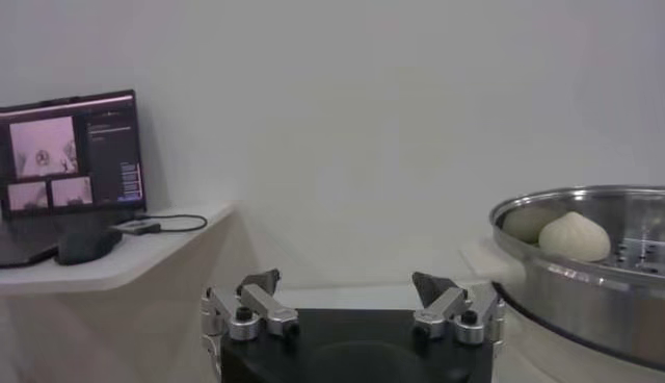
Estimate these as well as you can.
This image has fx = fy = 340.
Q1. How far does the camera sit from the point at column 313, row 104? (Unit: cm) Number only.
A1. 68.3

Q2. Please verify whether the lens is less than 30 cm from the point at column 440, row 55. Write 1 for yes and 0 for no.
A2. 0

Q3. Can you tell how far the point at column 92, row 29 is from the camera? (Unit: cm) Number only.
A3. 71.8

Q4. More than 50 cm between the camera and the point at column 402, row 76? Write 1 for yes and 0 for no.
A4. 1

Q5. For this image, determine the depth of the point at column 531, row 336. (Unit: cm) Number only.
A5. 33.3

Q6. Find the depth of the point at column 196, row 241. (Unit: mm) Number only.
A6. 767

